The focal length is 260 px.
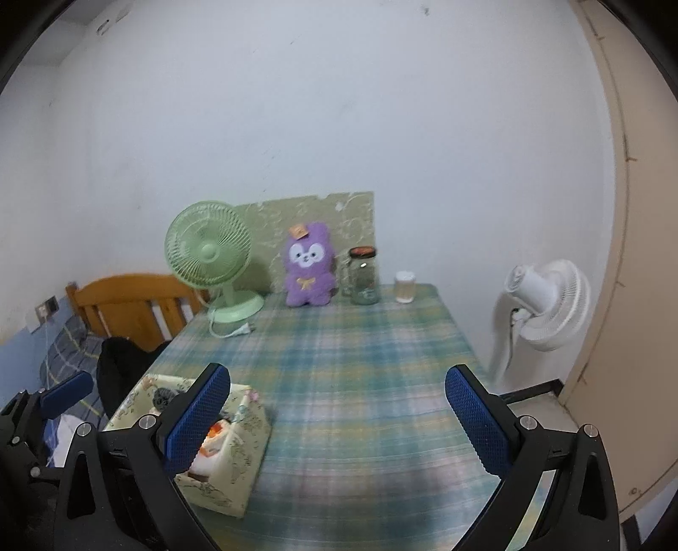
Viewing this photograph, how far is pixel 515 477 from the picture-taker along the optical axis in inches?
1.66

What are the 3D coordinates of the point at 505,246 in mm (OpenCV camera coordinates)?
(550, -147, 717)

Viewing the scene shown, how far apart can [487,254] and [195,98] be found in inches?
41.06

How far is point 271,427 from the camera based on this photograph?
0.354m

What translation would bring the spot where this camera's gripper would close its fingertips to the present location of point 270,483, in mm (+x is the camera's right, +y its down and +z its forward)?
(-87, 212, 135)

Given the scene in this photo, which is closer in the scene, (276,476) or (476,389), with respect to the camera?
(476,389)

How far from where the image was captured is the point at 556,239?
68.5cm

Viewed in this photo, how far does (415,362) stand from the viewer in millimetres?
465

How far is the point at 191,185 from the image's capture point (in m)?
0.672

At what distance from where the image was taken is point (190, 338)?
59.9 centimetres

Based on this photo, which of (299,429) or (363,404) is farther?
(363,404)

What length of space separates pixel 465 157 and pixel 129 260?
122.1 centimetres

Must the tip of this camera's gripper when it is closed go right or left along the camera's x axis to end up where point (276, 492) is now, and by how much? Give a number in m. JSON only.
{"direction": "left", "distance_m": 0.077}

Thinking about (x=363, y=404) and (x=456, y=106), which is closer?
(x=363, y=404)

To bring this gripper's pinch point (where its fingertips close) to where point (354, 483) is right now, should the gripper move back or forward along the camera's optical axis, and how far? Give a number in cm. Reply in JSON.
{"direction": "forward", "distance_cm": 13.3}

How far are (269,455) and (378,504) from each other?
163mm

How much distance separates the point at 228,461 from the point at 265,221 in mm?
648

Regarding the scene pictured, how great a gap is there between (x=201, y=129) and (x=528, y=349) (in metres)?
1.481

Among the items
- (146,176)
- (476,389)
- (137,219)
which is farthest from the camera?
(137,219)

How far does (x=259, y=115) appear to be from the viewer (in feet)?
1.928

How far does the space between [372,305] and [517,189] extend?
601 mm

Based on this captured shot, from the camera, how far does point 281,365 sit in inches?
19.33

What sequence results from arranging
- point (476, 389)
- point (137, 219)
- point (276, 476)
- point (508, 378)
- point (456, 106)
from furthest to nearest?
1. point (508, 378)
2. point (137, 219)
3. point (456, 106)
4. point (276, 476)
5. point (476, 389)

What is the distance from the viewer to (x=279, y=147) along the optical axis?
63.1 cm

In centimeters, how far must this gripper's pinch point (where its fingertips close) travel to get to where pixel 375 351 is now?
39.6

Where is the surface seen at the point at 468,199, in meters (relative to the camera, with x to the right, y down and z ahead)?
(0.389, -0.272, 0.668)

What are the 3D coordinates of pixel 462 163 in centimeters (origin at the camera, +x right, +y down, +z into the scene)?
(36.1, -37.0, 62.4)
